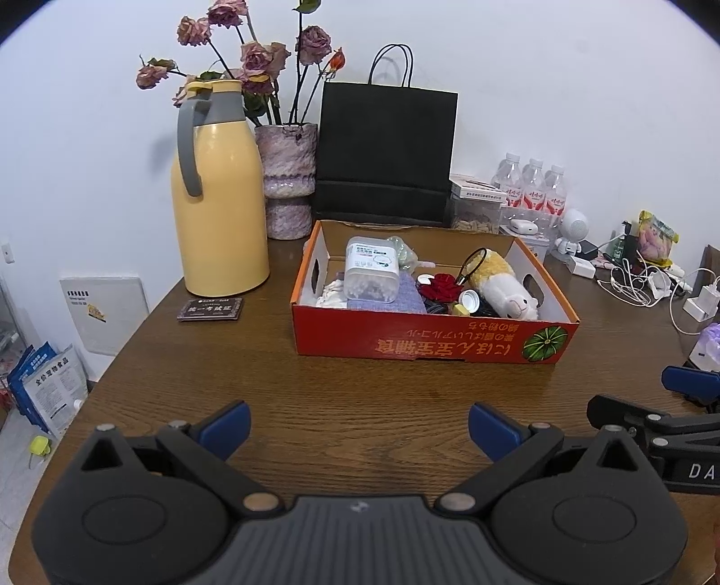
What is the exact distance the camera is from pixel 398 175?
1.910ft

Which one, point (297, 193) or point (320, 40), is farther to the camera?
point (297, 193)

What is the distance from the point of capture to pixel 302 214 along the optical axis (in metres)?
0.642

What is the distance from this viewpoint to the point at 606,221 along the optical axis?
696 mm

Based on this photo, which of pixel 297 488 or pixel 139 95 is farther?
pixel 139 95

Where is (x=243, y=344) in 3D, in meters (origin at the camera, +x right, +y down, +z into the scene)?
(-0.138, 0.023, 0.377)

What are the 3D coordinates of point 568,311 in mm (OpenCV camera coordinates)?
(253, -17, 350)

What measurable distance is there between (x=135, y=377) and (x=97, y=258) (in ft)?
2.594

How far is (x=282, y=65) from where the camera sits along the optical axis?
408 mm

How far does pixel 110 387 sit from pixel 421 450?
338 mm

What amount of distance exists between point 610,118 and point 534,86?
0.234m

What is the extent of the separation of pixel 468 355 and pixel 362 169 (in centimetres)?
41.0

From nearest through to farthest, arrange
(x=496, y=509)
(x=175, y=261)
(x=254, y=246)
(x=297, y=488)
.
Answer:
(x=496, y=509)
(x=297, y=488)
(x=254, y=246)
(x=175, y=261)

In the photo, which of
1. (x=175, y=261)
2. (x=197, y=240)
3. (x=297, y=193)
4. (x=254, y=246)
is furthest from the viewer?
(x=175, y=261)

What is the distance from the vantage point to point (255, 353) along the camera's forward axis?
366mm

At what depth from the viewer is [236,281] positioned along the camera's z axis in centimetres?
45.8

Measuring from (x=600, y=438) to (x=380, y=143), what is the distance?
602 mm

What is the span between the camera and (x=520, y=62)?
500mm

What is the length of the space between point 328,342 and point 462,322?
141 millimetres

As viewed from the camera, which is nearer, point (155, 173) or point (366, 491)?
point (366, 491)

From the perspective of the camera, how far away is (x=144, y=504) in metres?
0.050

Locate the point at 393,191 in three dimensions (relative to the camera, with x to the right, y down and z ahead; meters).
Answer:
(0.062, -0.255, 0.597)

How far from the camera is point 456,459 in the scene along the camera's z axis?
0.264 meters
